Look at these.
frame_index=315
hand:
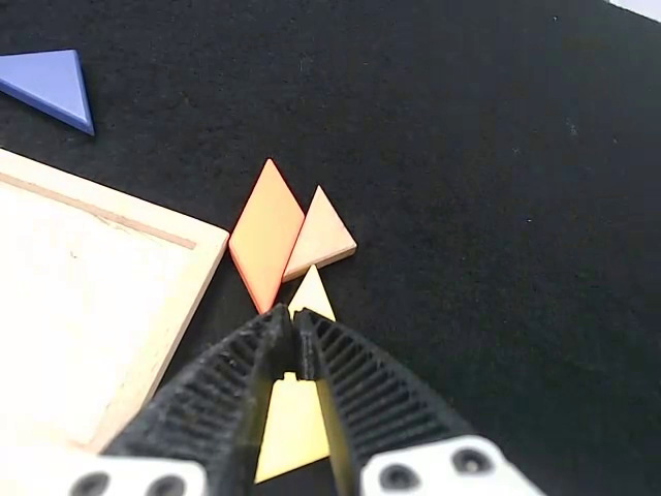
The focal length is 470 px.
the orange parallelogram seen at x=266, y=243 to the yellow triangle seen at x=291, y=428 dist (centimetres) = 6.9
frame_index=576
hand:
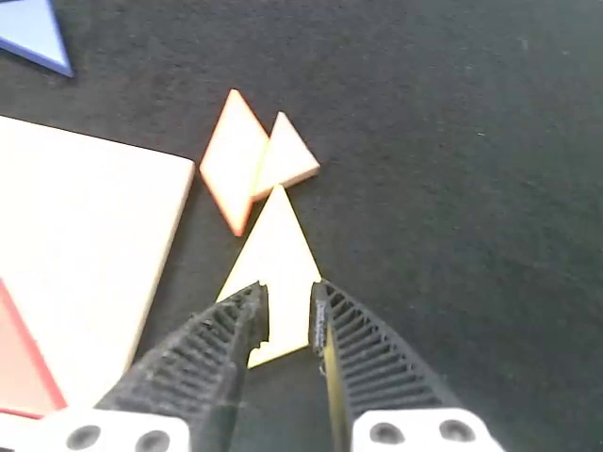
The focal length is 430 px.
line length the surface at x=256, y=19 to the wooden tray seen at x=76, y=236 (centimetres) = 14.0
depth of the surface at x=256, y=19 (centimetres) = 22.4
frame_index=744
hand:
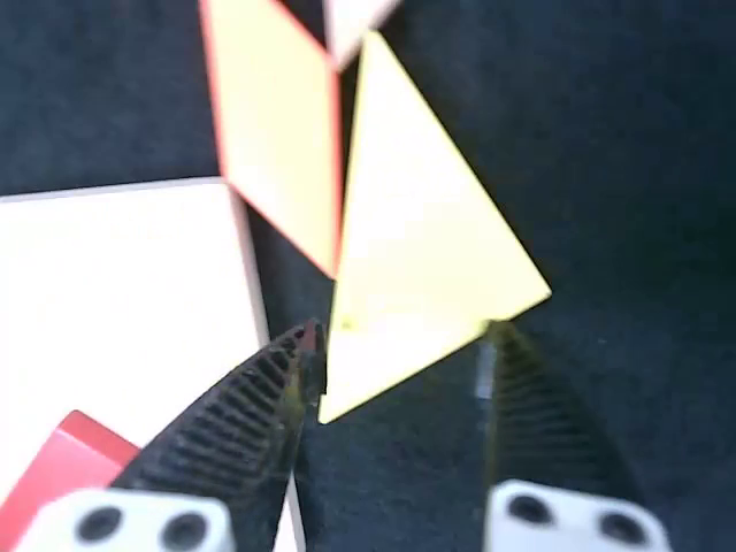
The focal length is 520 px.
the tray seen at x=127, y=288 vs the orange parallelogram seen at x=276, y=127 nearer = orange parallelogram
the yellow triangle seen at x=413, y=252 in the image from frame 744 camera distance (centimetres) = 12.1
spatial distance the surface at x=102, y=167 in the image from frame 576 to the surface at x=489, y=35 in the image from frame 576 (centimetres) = 21.4
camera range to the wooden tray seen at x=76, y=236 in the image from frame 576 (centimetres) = 17.1
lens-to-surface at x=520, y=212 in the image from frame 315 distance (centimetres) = 22.6
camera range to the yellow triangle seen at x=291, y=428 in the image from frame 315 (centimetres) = 15.8
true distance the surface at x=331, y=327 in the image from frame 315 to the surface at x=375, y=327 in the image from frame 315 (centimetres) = 6.7
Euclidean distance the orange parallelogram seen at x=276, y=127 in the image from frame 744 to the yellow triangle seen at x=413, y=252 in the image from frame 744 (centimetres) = 4.1
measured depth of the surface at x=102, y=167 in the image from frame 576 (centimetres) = 18.2
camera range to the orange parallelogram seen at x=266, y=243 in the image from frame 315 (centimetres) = 18.6
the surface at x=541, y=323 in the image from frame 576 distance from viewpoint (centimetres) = 18.4
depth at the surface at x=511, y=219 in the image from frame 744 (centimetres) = 12.0
